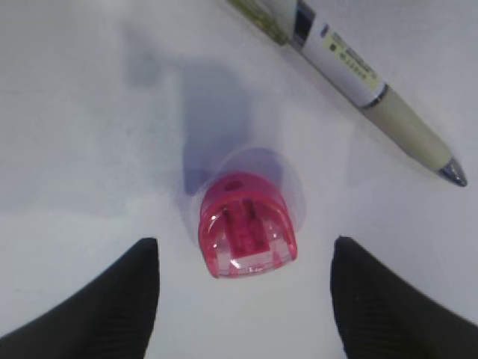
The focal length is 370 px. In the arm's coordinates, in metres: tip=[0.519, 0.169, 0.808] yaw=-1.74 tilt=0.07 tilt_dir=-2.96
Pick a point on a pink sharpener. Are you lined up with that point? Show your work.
Pink sharpener: at (247, 225)
Going straight down, the gripper lands at: (244, 230)
Gap right in the picture ~ 0.001 m
Gap up in the picture ~ 0.002 m
Picture right, in the arm's axes = (cos(yaw), sin(yaw)) = (cos(-1.74), sin(-1.74)) = (-0.168, -0.986)
Picture up, in the arm's axes = (-sin(yaw), cos(yaw)) = (0.986, -0.168)
Move = gap right * picture right + gap up * picture up = 0.001 * (-0.168, -0.986) + 0.002 * (0.986, -0.168) = (0.002, -0.001) m
Target = tip + move = (0.519, 0.169) + (0.002, -0.001) = (0.521, 0.168) m
Distance to move = sqrt(0.002**2 + (-0.001)**2) = 0.002 m
Lined up (within 0.02 m)? 0.002 < 0.02, so yes
